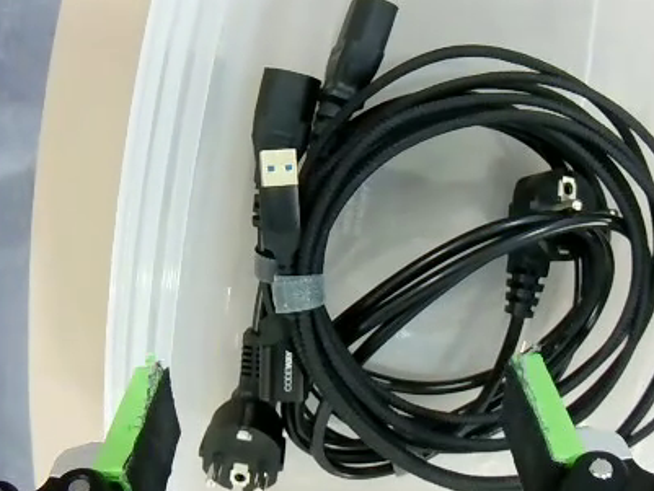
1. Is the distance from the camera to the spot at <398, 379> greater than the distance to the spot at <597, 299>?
Yes
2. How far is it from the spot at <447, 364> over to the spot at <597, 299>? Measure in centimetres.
8.5 cm
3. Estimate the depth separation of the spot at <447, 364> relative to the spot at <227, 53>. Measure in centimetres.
6.3 cm
